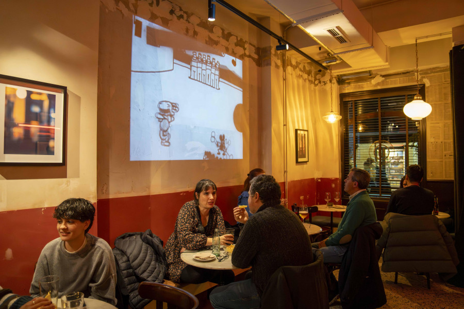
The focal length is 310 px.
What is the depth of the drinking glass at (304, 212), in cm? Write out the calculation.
Edge pixels: (302, 204), (303, 221)
True span ≈ 20.6 cm
Span in pixels = √((303 − 302)² + (221 − 204)²) = 17 px
Distance from the camera = focal length × true span ÷ span in pixels = 310 × 20.6 ÷ 17 = 375.6 cm
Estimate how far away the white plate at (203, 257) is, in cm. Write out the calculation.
Edge pixels: (193, 257), (216, 257)
True span ≈ 17.9 cm
Span in pixels = 216 − 193 = 23 px
Distance from the camera = focal length × true span ÷ span in pixels = 310 × 17.9 ÷ 23 = 241.3 cm
